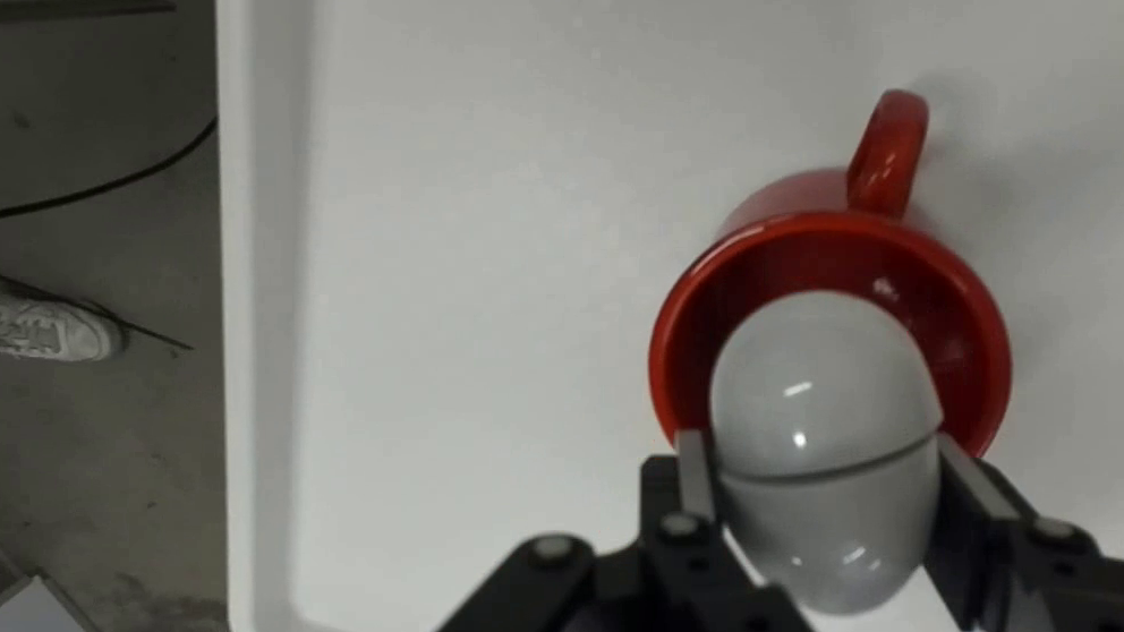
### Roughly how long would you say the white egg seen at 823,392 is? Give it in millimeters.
62 mm

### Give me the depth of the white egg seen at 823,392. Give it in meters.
0.151 m

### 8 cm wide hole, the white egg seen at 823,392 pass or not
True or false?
True

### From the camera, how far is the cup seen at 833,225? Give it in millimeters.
204 mm

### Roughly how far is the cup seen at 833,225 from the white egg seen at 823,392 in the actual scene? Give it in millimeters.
68 mm

